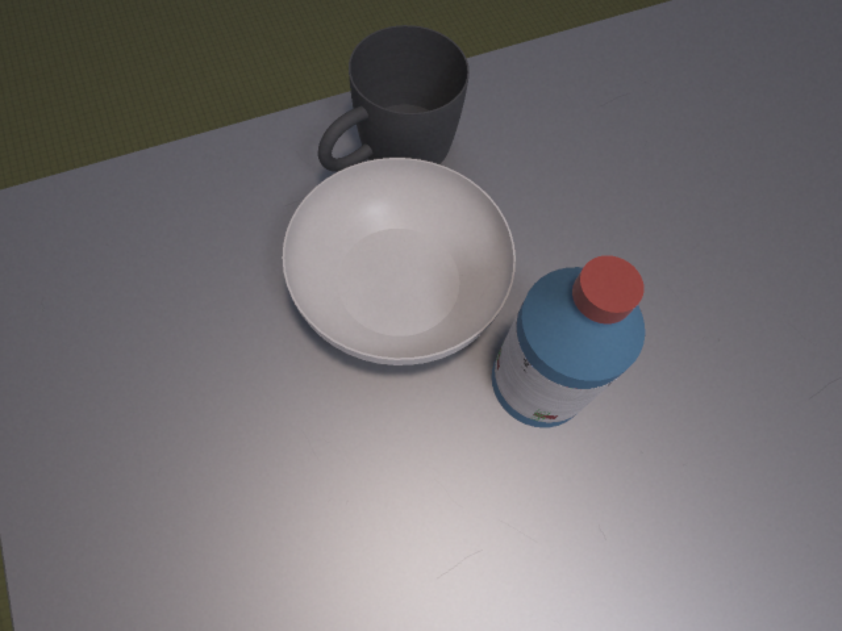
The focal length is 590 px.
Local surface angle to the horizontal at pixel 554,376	88°
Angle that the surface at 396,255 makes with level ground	0°
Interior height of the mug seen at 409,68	7.2 centimeters
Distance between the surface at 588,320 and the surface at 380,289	17.8 centimeters
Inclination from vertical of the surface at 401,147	5°
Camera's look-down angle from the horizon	65°
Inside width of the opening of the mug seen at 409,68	8.3 centimeters
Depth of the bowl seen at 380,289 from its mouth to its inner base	4.1 centimeters
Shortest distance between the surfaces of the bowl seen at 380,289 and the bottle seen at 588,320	1.2 centimeters
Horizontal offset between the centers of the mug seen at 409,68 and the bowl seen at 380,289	13.3 centimeters
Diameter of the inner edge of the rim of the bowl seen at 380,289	15.1 centimeters
